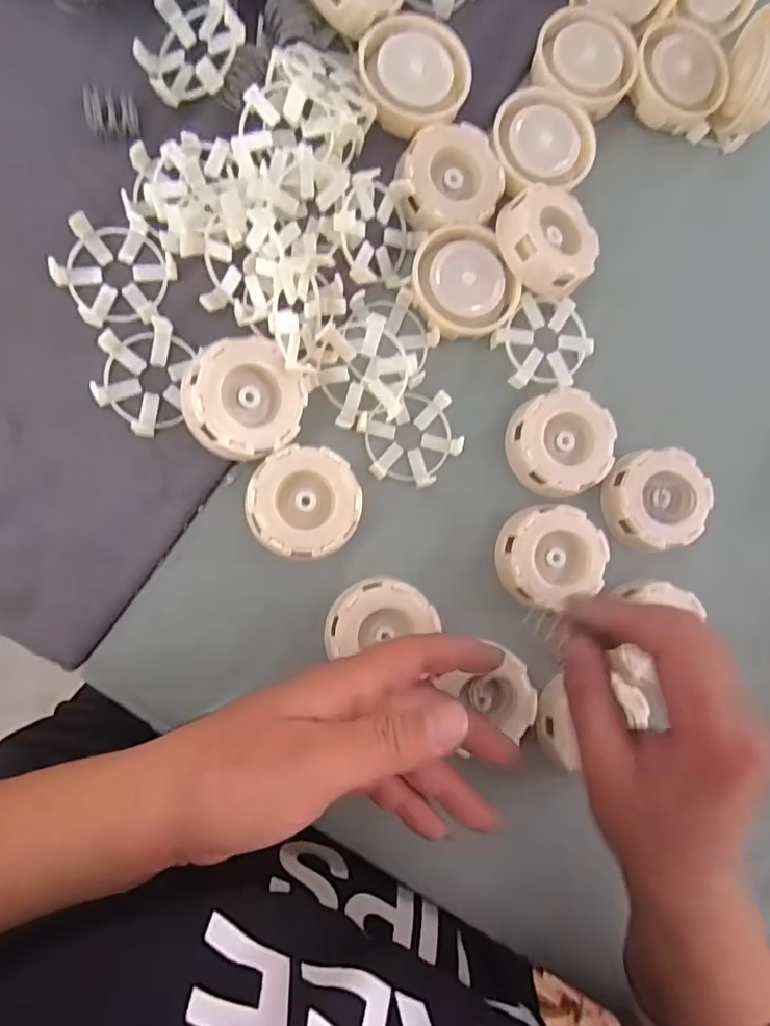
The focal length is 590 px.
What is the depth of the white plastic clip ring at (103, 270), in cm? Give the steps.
Edge pixels: (48, 270), (176, 270)
Real span ≈ 6.9 cm
Apparent span = 176 - 48 = 128 px
Depth = focal length · real span / apparent span = 590 · 6.9 / 128 = 31.8 cm
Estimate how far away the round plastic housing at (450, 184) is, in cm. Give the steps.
Edge pixels: (395, 177), (505, 177)
Real span ≈ 6.4 cm
Apparent span = 505 - 395 = 110 px
Depth = focal length · real span / apparent span = 590 · 6.4 / 110 = 34.3 cm
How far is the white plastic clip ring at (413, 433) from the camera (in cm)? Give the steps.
Edge pixels: (363, 439), (464, 439)
Real span ≈ 5.9 cm
Apparent span = 464 - 363 = 101 px
Depth = focal length · real span / apparent span = 590 · 5.9 / 101 = 34.5 cm
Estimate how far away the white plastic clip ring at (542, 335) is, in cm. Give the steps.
Edge pixels: (490, 341), (594, 341)
Real span ≈ 6.2 cm
Apparent span = 594 - 490 = 104 px
Depth = focal length · real span / apparent span = 590 · 6.2 / 104 = 35.2 cm
